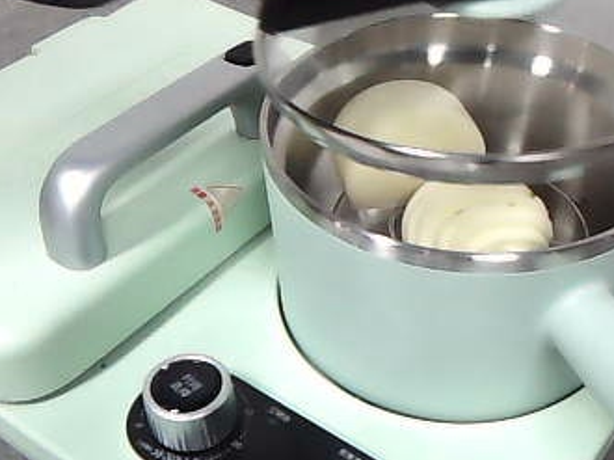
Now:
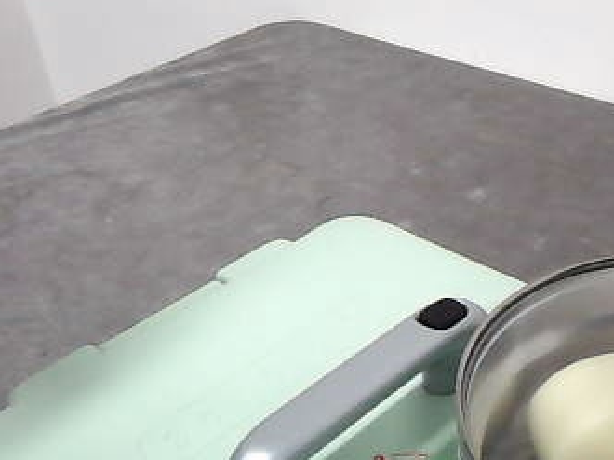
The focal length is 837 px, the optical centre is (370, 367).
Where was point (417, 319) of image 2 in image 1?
[223, 58]
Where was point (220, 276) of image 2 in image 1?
[34, 50]
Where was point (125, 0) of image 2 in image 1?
out of view
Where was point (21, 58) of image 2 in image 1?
out of view
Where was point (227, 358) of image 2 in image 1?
[46, 115]
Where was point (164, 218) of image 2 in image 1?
out of view
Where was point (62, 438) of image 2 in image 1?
out of view
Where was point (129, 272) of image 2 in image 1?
out of view
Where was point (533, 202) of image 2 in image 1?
hidden
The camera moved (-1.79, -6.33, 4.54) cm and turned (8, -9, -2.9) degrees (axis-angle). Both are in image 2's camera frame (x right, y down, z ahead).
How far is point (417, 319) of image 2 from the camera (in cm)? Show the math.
In image 1: (223, 58)
Lens distortion: small
Without the rotation = (223, 58) rotated by (-8, 9, 2.9) degrees = (371, 185)
Parallax in y = 185 - 319 = -134 px
Pixels from centre = 185 - 367 = -182 px
Depth = (focal length · move down - pixels from centre · move ahead) / parallax = (837 · (-6.33) - (-182) · 4.54) / (-134) = (-5298.21 - (-826.28)) / (-134) = -4471.93 / (-134) = 33.4 cm
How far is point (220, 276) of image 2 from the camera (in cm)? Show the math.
In image 1: (34, 50)
Lens distortion: small
Without the rotation = (34, 50) rotated by (-8, 9, 2.9) degrees = (201, 177)
Parallax in y = 177 - 276 = -99 px
Pixels from centre = 177 - 367 = -190 px
Depth = (focal length · move down - pixels from centre · move ahead) / parallax = (837 · (-6.33) - (-190) · 4.54) / (-99) = (-5298.21 - (-862.6)) / (-99) = -4435.61 / (-99) = 44.8 cm
